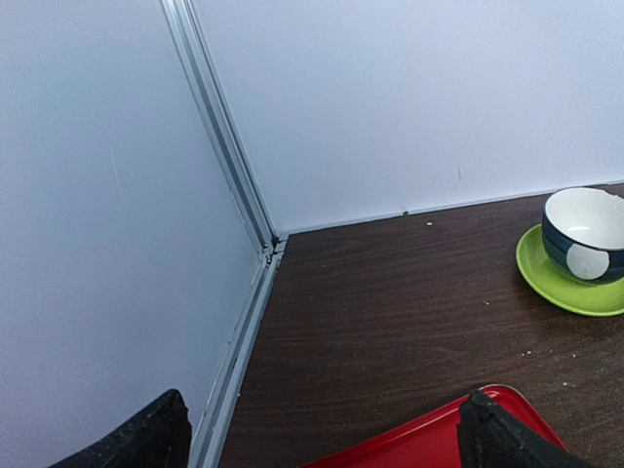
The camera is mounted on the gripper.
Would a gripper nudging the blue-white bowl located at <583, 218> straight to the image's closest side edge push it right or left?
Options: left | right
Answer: right
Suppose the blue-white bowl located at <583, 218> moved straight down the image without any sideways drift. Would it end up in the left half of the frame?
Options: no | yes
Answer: no
